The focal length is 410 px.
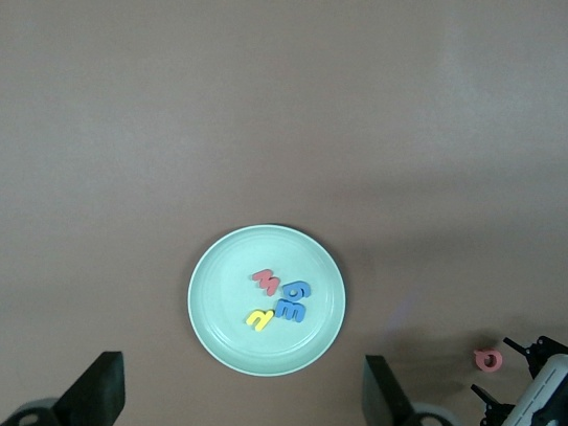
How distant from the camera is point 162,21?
0.492 m

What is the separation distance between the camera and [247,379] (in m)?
0.550

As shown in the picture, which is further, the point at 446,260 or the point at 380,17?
the point at 446,260

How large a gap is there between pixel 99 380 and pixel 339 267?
0.432 metres

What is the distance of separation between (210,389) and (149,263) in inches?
7.69

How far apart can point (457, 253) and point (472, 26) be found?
286 millimetres

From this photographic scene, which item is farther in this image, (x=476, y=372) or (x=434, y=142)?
(x=476, y=372)

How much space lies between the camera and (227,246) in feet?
1.690

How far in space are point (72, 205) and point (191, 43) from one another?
25.5cm

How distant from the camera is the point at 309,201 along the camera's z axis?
1.722 ft

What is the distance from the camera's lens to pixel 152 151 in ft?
1.670

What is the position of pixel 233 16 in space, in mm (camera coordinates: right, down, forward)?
(-61, -240, 496)

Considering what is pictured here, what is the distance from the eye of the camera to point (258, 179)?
0.519 meters

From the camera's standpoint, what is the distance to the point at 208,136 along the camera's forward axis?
1.674 ft

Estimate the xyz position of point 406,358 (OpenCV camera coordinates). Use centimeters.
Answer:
(16.8, 20.0, 55.6)

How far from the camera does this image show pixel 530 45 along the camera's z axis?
0.516 m

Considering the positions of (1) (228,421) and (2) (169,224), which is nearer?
(2) (169,224)

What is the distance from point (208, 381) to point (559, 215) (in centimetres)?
51.8

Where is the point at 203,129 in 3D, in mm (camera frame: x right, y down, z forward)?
(-101, -105, 509)

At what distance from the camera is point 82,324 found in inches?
20.88

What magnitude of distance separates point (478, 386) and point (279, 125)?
0.426 m
